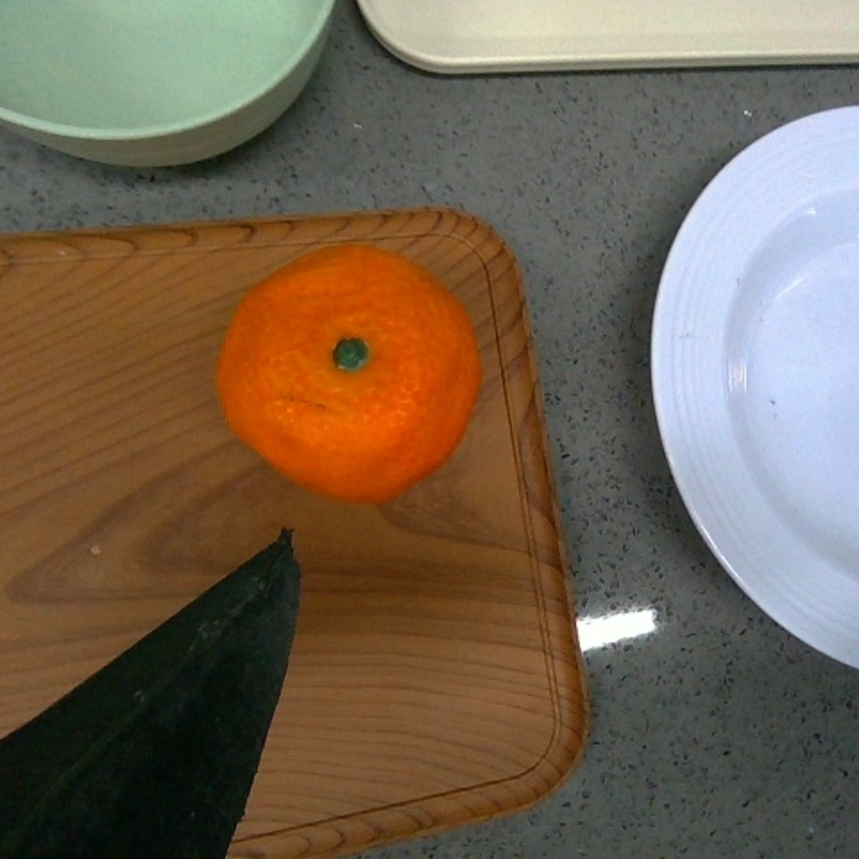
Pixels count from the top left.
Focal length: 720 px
Relative to the gripper, the wooden board at pixel 108,496 is on the left.
To line the gripper up with the orange, it needs to move 5.3 centimetres to the left.
Counting only the direction the gripper points, the wooden board at pixel 108,496 is ahead of the jaw tips by 11.0 centimetres.
Judging by eye, the orange is 17.9 centimetres from the camera.
